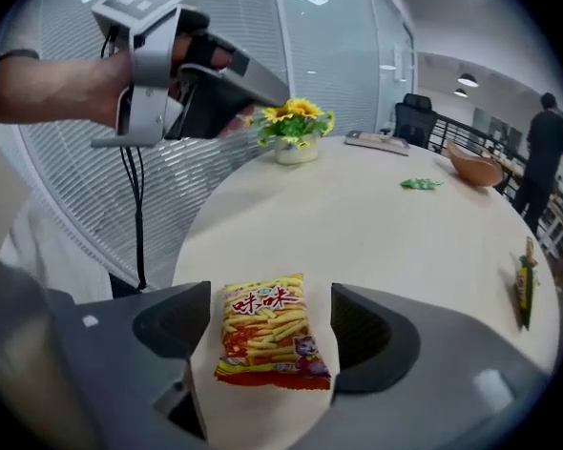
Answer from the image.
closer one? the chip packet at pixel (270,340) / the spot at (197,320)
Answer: The spot at (197,320).
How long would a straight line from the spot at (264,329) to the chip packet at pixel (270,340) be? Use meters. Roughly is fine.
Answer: 0.01 meters.
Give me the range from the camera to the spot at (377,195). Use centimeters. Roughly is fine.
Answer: 24 centimeters.
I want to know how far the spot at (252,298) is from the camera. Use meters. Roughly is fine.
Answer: 0.12 meters.
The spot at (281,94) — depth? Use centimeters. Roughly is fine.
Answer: 11 centimeters.
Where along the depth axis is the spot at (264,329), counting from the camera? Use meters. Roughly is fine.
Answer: 0.09 meters.
